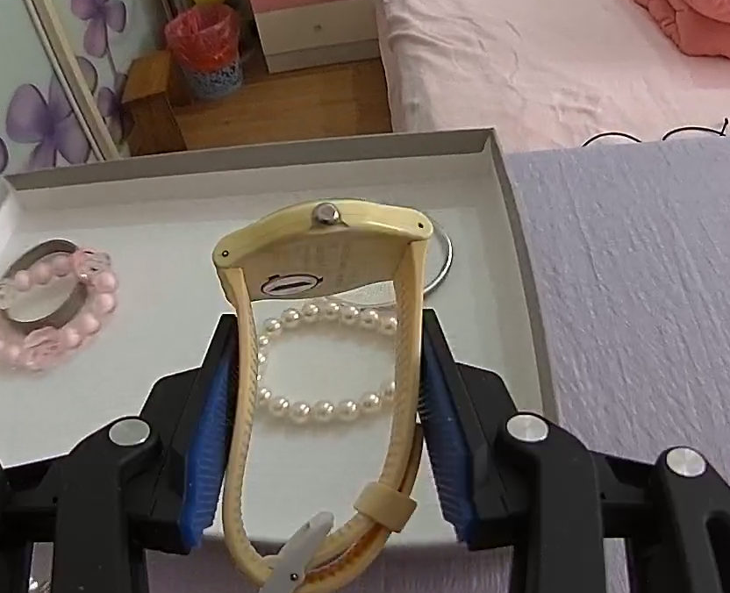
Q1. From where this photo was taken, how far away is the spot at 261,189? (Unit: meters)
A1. It's roughly 0.303 m from the lens.

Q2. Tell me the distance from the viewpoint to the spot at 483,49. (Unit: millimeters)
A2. 956 mm or so.

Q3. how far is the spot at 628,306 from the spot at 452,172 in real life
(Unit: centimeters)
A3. Close to 12.0 cm.

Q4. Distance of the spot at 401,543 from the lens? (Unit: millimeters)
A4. Somewhere near 154 mm.

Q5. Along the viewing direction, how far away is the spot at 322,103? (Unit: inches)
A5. I'd estimate 65.6 in.

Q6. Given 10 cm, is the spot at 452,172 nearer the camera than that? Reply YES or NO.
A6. NO.

